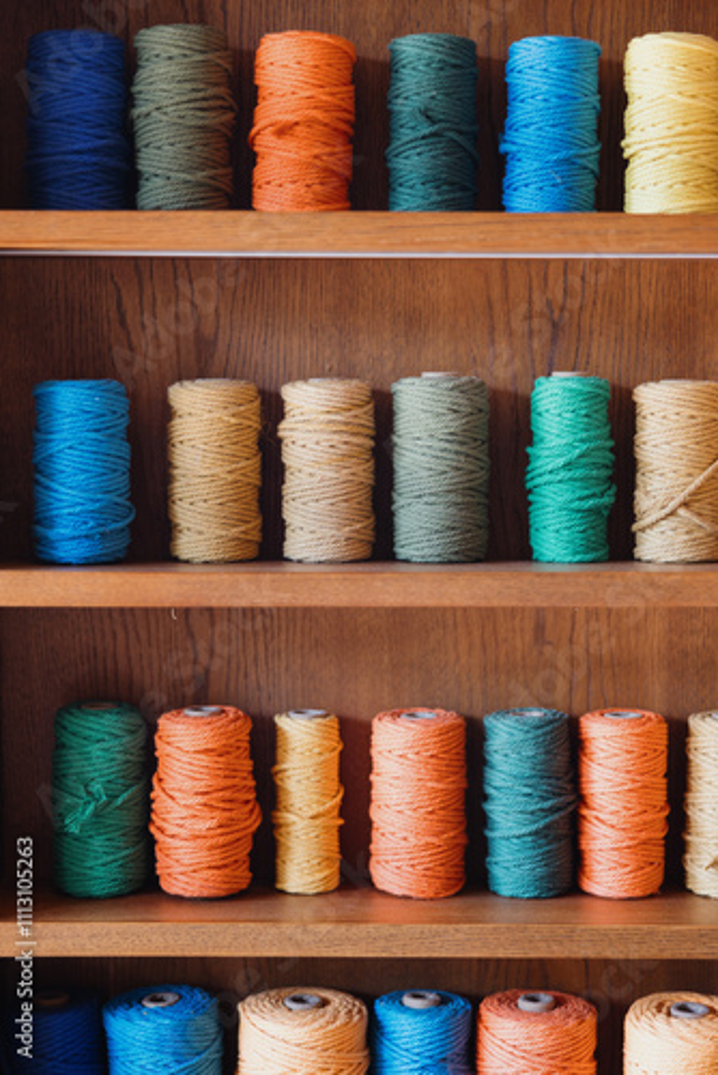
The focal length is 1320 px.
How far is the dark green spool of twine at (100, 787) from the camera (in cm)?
164.1
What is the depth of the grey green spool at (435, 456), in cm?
158.9
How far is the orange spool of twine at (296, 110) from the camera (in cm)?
157.8
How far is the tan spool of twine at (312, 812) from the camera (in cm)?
165.7
